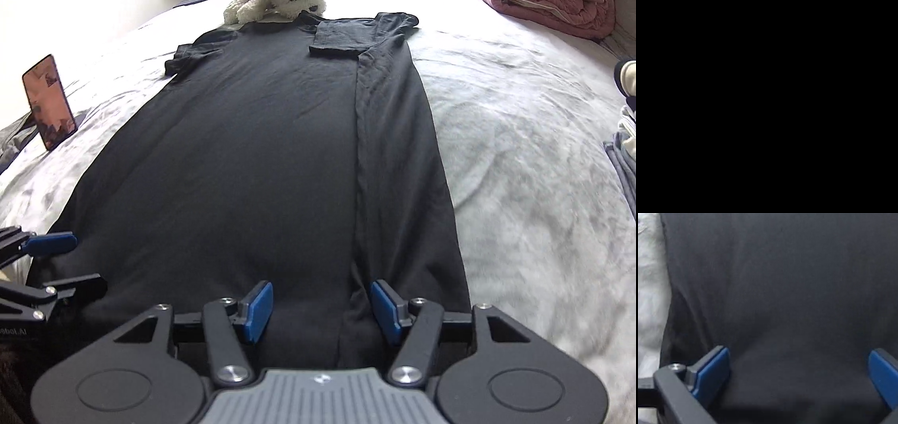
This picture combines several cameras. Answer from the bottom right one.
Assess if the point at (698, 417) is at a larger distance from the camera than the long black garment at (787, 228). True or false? False
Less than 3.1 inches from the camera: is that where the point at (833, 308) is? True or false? False
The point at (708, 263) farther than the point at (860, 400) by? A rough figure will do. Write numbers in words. Three inches
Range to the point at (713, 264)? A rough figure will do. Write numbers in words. Eight inches
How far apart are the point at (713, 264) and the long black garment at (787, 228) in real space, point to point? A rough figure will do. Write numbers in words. Three inches
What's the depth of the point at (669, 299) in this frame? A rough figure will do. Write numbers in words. Seven inches
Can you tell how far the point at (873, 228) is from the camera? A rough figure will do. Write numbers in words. Nine inches
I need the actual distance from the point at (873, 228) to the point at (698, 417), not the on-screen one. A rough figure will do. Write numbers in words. Nine inches
